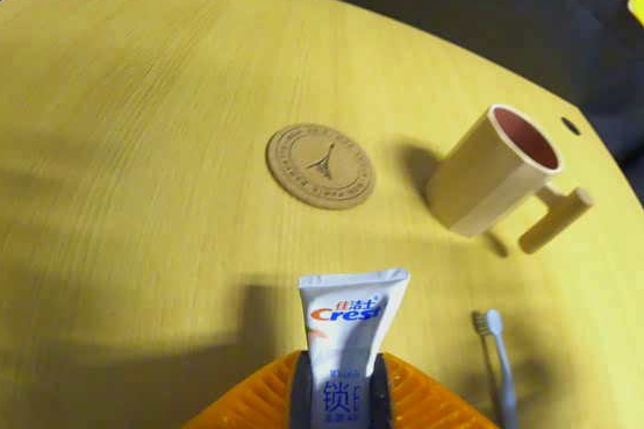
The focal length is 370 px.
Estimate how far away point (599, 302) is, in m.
0.32
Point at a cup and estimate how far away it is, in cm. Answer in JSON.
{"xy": [498, 173], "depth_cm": 25.2}
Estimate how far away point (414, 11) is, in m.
0.55
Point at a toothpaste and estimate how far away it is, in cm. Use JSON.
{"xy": [349, 349], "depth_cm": 12.9}
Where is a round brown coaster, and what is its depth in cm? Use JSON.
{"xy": [322, 165], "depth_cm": 29.1}
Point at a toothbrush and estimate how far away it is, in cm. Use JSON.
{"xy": [505, 383], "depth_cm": 21.7}
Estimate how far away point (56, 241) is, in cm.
16.3
